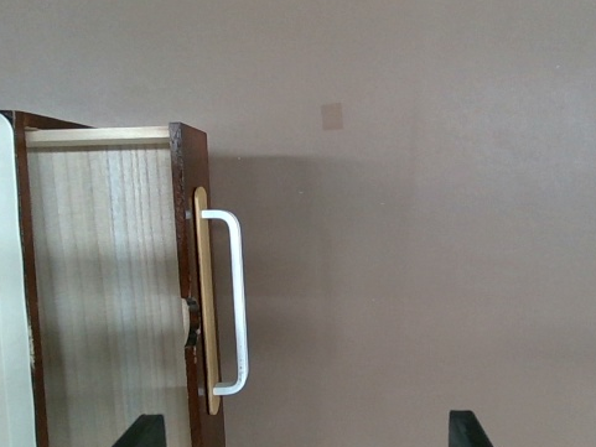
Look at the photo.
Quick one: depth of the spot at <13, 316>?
about 378 mm
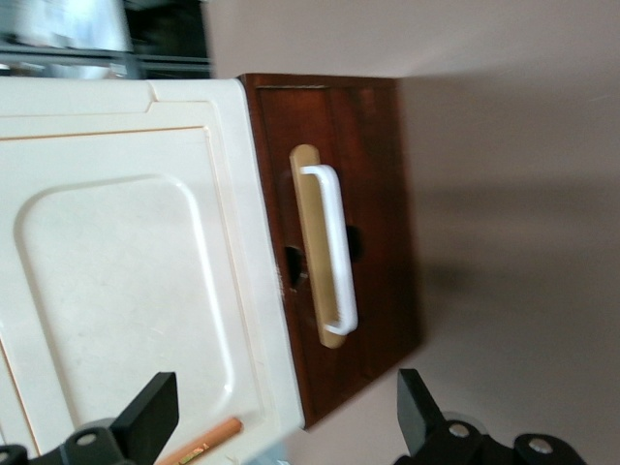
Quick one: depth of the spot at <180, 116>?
about 281 mm
